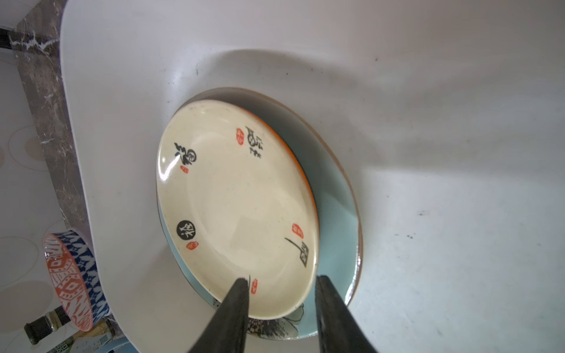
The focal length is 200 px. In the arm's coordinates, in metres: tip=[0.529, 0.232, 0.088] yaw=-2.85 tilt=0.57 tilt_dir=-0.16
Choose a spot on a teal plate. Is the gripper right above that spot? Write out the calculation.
Teal plate: at (338, 212)
Going straight down, the gripper lands at: (302, 256)
Gap right in the picture ≈ 0.015 m
Gap up in the picture ≈ 0.024 m
Picture right, in the arm's axes = (cos(yaw), sin(yaw)) = (cos(-2.85), sin(-2.85)) = (-0.958, -0.287)
Picture up, in the arm's axes = (-sin(yaw), cos(yaw)) = (0.287, -0.958)
Move = gap right · picture right + gap up · picture up = 0.015 · (-0.958, -0.287) + 0.024 · (0.287, -0.958) = (-0.007, -0.027) m
Goal = tip + move = (0.529, 0.232) + (-0.007, -0.027) = (0.522, 0.205) m
Distance to move = √((-0.007)² + (-0.027)²) = 0.028 m
Lined up (within 0.02 m)? 0.028 ≥ 0.02, so no
